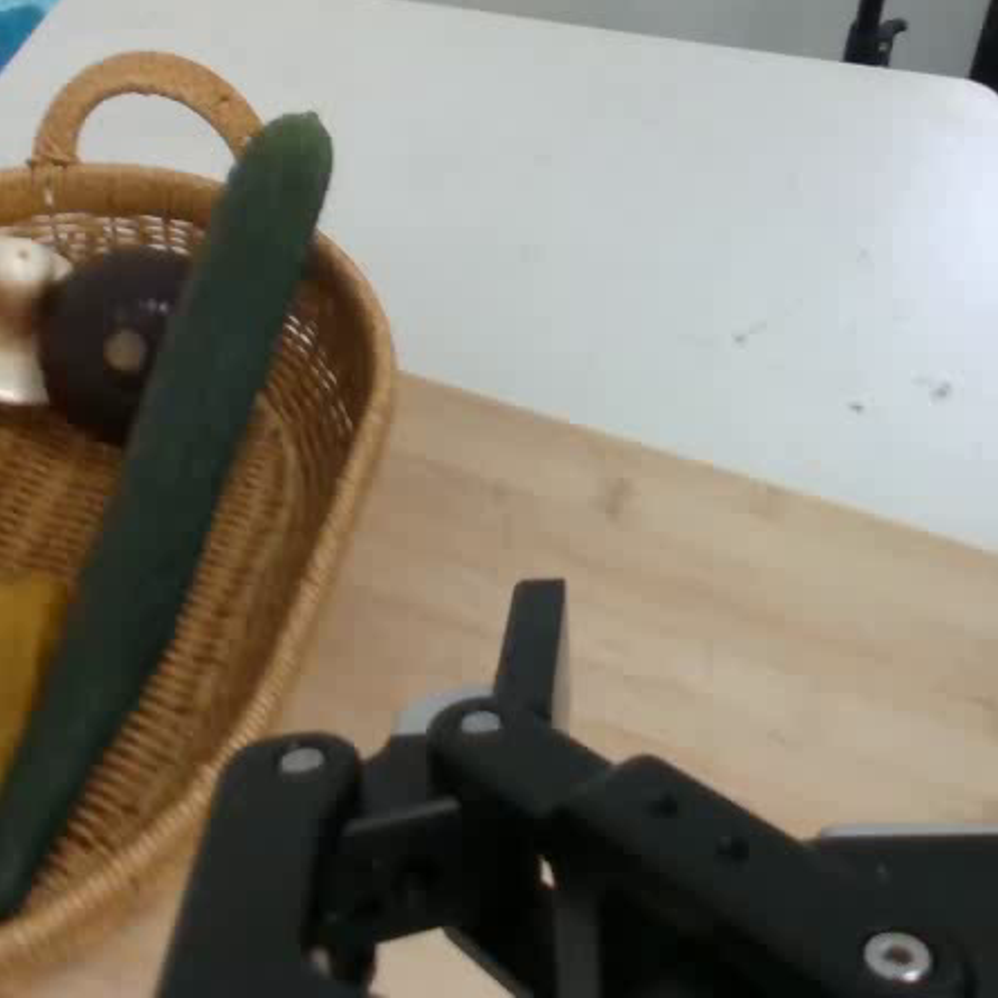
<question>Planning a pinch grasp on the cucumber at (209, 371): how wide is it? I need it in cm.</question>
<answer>3.4 centimeters</answer>
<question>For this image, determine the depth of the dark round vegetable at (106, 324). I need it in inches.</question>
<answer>21.0 inches</answer>
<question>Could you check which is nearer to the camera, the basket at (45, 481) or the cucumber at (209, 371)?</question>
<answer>the cucumber</answer>
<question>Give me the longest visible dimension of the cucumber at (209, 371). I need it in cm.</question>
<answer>32.2 centimeters</answer>
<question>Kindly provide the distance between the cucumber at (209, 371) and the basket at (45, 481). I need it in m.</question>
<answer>0.127 meters</answer>
